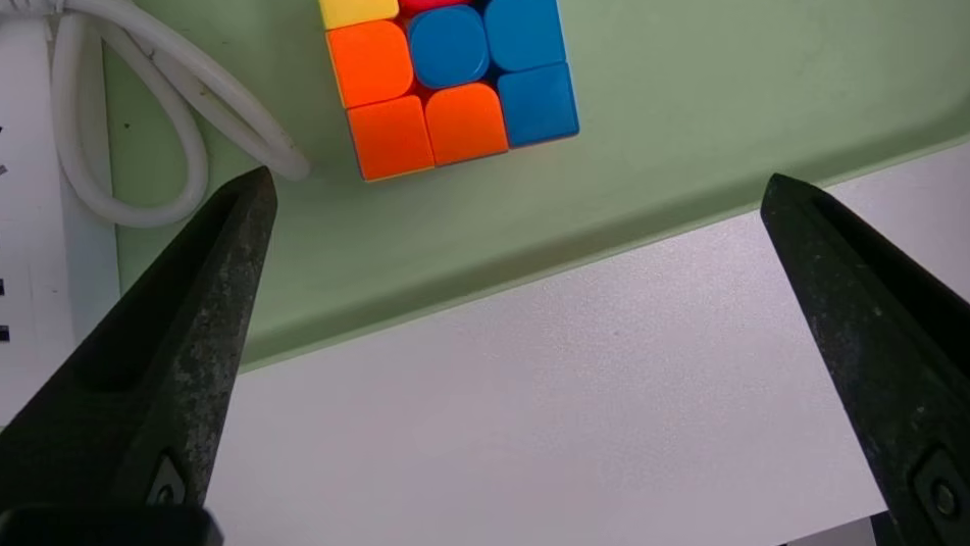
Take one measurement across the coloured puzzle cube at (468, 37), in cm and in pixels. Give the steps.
True size ≈ 5.4 cm
Edges: (334, 67), (557, 19)
Size in pixels = √((557 − 334)² + (67 − 19)²) = 228 px
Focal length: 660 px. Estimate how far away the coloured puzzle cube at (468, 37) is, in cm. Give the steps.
Distance = focal length × true size / size in pixels = 660 × 5.4 / 228 = 15.6 cm
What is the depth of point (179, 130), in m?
0.20
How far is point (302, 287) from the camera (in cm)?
22.3
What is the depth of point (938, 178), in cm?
23.2
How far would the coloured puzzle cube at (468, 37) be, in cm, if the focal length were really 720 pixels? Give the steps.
Distance = focal length × true size / size in pixels = 720 × 5.4 / 228 = 17.1 cm
